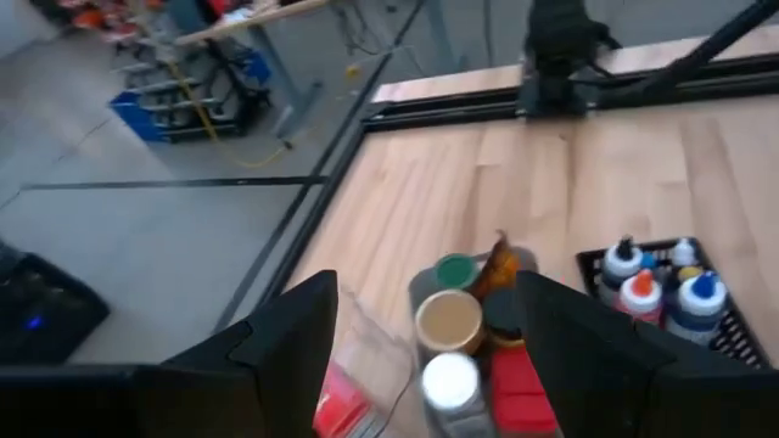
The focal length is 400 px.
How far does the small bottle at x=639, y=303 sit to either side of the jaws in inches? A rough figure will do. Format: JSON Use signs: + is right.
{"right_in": 8}
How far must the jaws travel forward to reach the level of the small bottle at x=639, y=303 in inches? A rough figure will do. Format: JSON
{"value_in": 7}
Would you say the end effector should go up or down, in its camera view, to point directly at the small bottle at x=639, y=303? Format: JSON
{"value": "down"}
